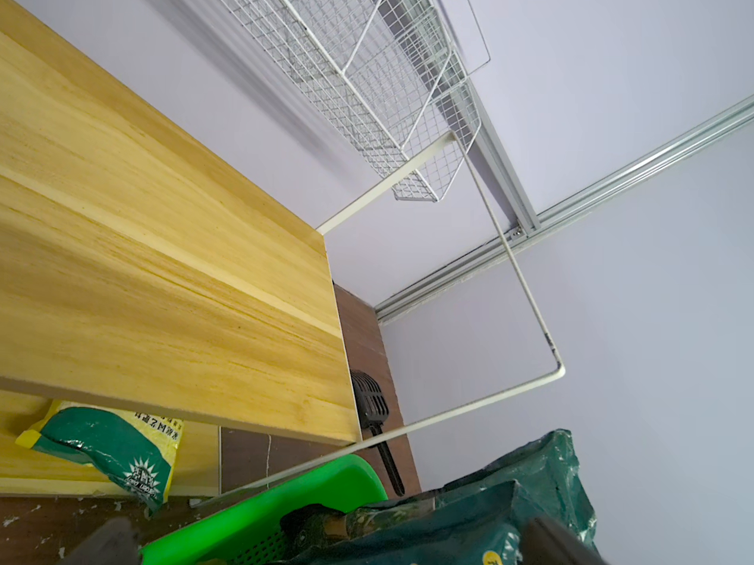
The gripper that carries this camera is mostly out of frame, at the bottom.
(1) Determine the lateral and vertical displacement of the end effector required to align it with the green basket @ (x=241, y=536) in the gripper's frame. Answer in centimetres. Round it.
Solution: Left 8 cm; down 26 cm.
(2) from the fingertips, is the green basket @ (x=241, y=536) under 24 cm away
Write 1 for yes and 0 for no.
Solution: 0
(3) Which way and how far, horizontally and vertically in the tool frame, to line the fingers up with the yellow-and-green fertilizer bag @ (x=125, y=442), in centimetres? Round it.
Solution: Left 16 cm; down 14 cm.
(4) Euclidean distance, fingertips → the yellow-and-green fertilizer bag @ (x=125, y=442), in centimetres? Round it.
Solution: 28 cm.
